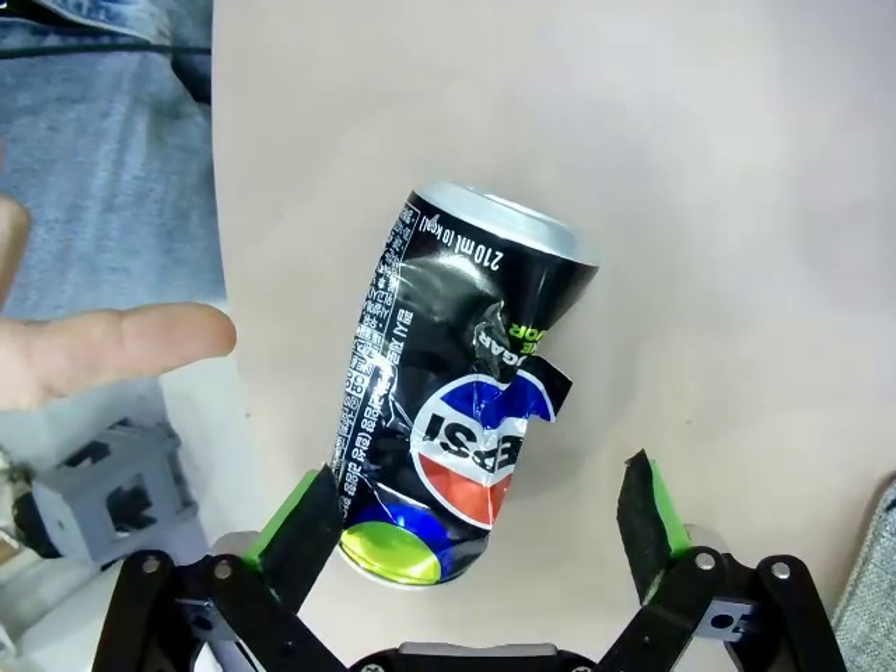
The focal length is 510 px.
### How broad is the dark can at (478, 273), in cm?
5.6 centimeters.

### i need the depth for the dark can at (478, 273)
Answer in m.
0.114 meters.

